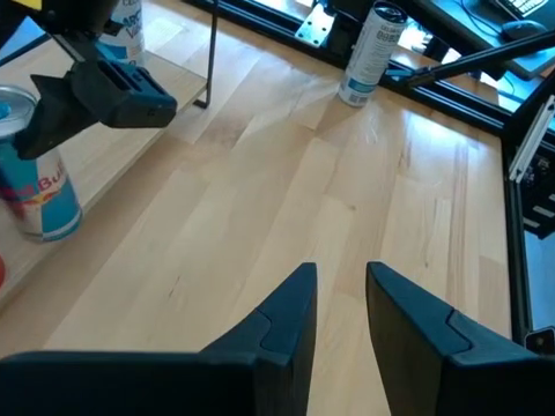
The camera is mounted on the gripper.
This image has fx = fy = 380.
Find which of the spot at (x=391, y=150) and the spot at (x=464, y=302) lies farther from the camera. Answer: spot at (x=391, y=150)
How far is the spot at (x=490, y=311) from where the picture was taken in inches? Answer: 18.0
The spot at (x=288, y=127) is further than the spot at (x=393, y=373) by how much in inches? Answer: 19.3
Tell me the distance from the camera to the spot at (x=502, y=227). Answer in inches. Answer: 21.5
